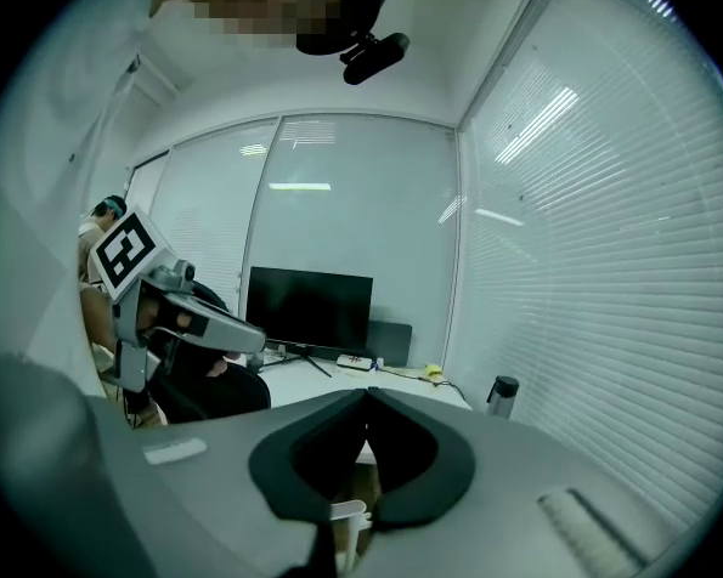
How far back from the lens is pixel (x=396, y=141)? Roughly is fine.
99 centimeters
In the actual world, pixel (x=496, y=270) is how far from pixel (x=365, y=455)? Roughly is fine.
80 centimeters
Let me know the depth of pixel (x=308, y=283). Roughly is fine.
84 centimeters
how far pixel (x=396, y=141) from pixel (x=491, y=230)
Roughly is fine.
83 centimeters
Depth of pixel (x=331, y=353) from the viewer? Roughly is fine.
94 centimeters
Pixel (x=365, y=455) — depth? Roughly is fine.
36 centimeters
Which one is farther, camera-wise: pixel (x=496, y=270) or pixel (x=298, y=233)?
pixel (x=298, y=233)
